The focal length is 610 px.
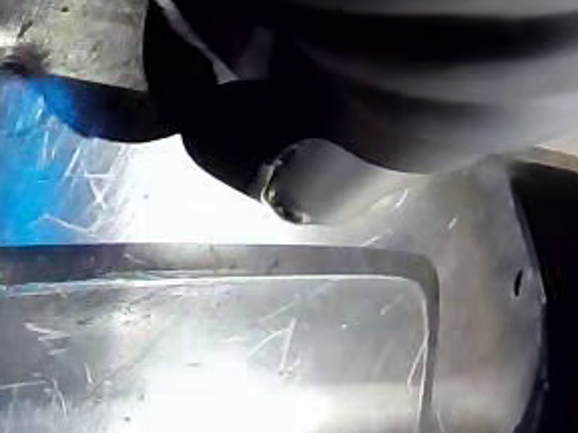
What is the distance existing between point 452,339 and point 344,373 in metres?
0.043

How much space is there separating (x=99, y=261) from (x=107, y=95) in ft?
0.095

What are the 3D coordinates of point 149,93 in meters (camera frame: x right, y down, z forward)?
(-0.024, -0.021, 0.101)

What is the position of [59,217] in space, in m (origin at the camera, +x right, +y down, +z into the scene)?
(-0.038, 0.000, 0.096)

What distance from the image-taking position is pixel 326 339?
142 millimetres

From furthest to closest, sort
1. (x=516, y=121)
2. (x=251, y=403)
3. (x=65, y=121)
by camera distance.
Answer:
(x=251, y=403) > (x=65, y=121) > (x=516, y=121)

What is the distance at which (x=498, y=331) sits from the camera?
195 mm

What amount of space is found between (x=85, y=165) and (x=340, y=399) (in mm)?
87

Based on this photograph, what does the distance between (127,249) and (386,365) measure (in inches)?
3.13

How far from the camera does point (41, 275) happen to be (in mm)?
97

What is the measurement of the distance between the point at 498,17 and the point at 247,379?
0.092m

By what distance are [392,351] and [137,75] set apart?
0.096 meters

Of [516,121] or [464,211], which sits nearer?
[516,121]

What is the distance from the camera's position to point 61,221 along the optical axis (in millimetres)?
96

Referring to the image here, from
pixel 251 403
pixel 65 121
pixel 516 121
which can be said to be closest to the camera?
pixel 516 121

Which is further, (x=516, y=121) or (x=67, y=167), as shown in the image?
(x=67, y=167)

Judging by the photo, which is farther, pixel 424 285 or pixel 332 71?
pixel 424 285

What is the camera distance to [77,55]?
0.092 meters

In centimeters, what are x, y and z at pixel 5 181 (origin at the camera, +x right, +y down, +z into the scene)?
(-4.5, -0.5, 8.9)

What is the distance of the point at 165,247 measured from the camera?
0.110 meters

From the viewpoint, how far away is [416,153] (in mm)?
81

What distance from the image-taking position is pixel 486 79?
0.066 metres

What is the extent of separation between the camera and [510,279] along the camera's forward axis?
192mm
